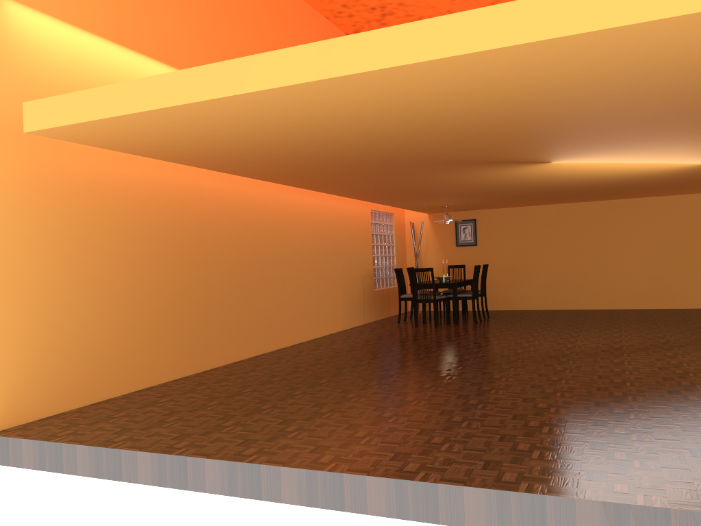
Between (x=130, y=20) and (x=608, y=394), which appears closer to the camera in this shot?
(x=608, y=394)

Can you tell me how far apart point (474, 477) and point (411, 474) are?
0.86 ft

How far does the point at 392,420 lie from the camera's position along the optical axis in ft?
11.4

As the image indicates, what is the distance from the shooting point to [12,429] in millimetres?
3659

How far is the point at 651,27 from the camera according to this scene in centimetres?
219

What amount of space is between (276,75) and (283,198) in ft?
13.7

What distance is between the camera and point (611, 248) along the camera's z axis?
31.3ft

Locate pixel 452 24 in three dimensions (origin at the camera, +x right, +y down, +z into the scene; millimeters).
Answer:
(406, -947, 2410)

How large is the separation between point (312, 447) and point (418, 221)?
805 cm

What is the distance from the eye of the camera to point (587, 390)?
403 cm

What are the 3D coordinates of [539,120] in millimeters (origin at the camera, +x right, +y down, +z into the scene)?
(1138, -854, 3650)

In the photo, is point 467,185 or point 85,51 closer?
point 85,51

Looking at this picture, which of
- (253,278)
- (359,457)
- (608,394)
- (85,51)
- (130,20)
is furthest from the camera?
(253,278)

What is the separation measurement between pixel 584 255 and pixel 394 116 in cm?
726

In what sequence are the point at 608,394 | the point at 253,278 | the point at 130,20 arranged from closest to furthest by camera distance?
the point at 608,394 < the point at 130,20 < the point at 253,278

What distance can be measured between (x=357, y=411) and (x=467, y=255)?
7093 millimetres

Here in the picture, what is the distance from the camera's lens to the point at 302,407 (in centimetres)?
388

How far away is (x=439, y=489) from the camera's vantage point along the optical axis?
2.47m

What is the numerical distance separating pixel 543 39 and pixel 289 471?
209 centimetres

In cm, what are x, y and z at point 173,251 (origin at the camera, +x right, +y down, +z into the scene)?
(-149, -10, 512)

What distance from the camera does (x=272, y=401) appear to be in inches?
162

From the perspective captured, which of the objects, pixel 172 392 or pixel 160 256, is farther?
pixel 160 256

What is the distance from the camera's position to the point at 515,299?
10139 millimetres
